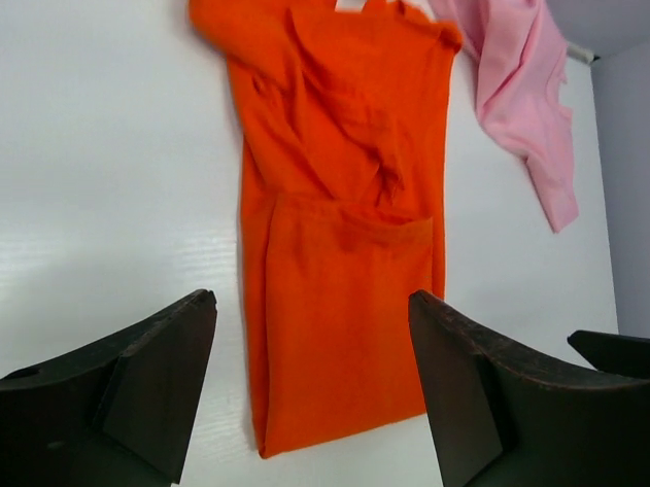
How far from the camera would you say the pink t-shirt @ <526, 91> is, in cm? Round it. 50 cm.
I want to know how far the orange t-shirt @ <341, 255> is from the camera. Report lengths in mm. 337 mm.
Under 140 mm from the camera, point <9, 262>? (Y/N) N.
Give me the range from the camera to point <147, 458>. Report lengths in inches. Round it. 4 in.
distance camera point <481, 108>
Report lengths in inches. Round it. 19 in.
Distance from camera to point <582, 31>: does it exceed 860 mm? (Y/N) N.
